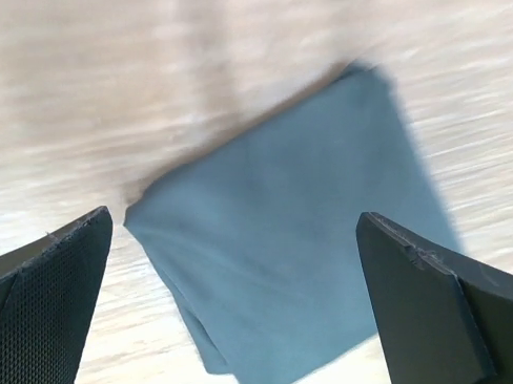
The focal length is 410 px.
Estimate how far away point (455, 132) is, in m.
0.354
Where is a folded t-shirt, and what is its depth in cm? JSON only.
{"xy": [293, 237], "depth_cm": 31.0}
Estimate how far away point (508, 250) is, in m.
0.389
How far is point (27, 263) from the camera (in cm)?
9.1
